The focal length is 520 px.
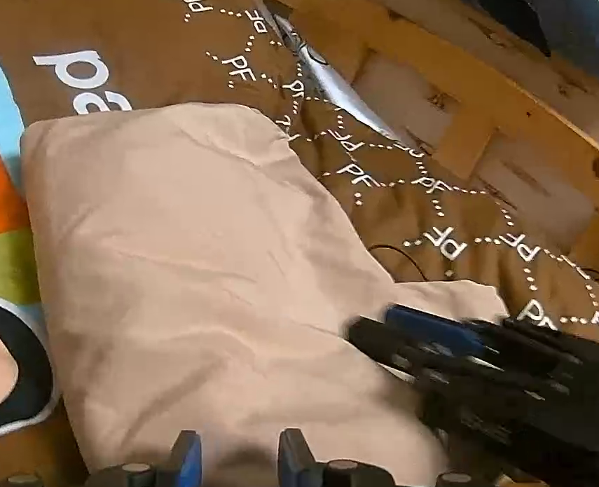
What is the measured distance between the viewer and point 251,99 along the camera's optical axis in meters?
0.498

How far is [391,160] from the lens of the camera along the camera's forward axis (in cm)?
49.1

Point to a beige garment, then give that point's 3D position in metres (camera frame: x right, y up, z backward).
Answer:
(194, 282), at (-0.046, -0.017, -0.224)

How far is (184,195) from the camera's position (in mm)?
267

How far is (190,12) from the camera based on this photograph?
51.0cm

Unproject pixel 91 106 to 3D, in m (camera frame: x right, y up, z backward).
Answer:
(-0.176, 0.124, -0.415)

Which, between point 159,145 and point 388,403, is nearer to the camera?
point 388,403

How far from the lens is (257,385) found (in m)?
0.187

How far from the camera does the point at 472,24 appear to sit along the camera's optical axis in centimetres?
54.5

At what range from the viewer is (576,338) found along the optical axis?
0.829 feet

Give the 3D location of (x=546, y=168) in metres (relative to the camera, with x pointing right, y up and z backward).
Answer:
(0.273, 0.090, -0.525)

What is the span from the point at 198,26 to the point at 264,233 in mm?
327

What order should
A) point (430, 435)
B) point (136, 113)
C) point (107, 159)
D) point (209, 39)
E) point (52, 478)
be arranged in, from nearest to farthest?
point (52, 478) → point (430, 435) → point (107, 159) → point (136, 113) → point (209, 39)

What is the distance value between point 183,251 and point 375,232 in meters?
0.205

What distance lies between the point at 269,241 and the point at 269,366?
9.8 cm

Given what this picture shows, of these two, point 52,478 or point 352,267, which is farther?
point 352,267

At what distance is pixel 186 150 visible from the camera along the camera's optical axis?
11.63 inches

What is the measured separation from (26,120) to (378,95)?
1.363 feet
